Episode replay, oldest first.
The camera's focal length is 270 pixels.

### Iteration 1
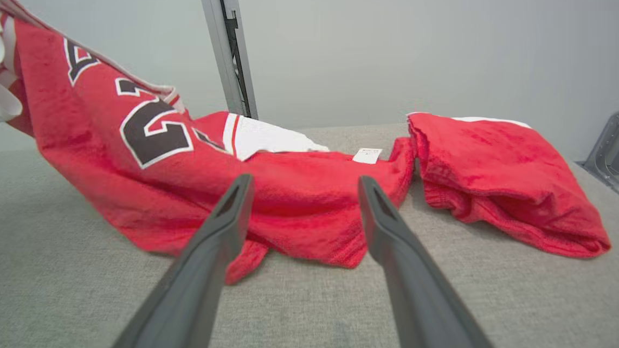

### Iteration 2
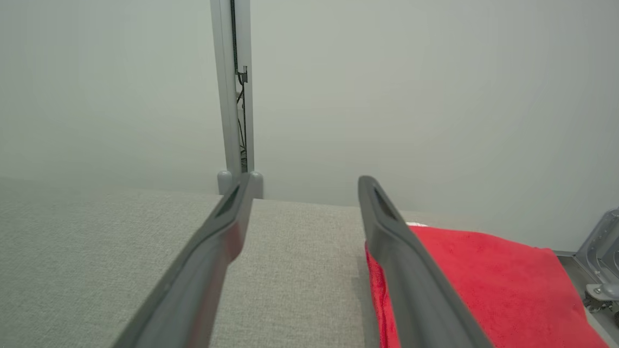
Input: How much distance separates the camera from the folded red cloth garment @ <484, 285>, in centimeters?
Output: The range from the camera to the folded red cloth garment @ <484, 285> is 23.8cm.
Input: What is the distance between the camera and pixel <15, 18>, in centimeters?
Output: The depth of pixel <15, 18> is 50.6cm.
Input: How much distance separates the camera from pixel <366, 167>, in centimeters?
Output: Pixel <366, 167> lies at roughly 66.1cm from the camera.
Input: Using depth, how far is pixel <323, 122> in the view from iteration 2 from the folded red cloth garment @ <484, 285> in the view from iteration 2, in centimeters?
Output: As the crow flies, pixel <323, 122> in the view from iteration 2 to the folded red cloth garment @ <484, 285> in the view from iteration 2 is 44.9cm.
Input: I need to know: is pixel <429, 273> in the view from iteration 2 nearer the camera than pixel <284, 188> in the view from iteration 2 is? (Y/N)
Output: Y.
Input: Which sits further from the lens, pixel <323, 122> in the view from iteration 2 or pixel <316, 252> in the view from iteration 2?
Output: For pixel <316, 252> in the view from iteration 2 versus pixel <323, 122> in the view from iteration 2, the deeper object is pixel <323, 122> in the view from iteration 2.
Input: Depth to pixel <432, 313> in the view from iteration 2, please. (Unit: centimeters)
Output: Pixel <432, 313> in the view from iteration 2 appears at a camera distance of 5.9cm.
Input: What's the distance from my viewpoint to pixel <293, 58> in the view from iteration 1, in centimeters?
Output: The image puts pixel <293, 58> in the view from iteration 1 at a depth of 60.3cm.
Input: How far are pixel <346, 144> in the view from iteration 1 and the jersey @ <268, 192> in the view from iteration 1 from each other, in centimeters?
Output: The segment joining pixel <346, 144> in the view from iteration 1 and the jersey @ <268, 192> in the view from iteration 1 has a length of 17.4cm.
